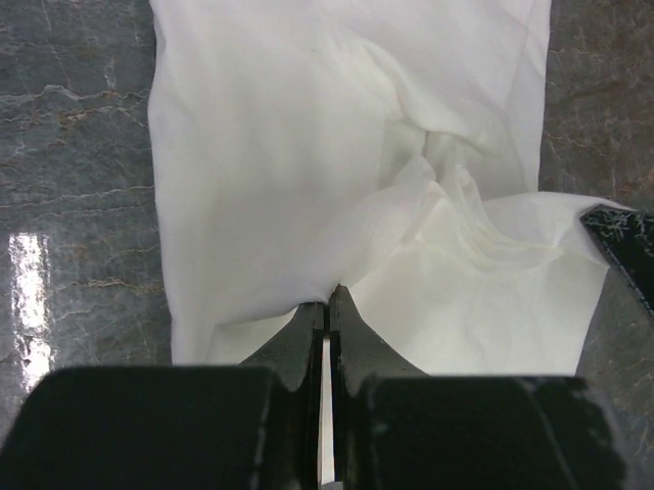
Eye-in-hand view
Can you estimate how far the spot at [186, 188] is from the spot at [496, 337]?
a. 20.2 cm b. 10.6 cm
a
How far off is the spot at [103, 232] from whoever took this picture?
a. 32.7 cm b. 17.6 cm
b
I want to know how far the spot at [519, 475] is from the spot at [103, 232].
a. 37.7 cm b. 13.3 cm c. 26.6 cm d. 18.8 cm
d
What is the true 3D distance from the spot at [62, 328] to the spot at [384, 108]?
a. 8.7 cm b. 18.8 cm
b
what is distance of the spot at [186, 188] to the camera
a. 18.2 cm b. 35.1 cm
a
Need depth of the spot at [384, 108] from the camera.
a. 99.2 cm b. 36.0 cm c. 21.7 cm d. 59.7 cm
c
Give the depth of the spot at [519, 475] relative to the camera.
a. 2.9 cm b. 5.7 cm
a
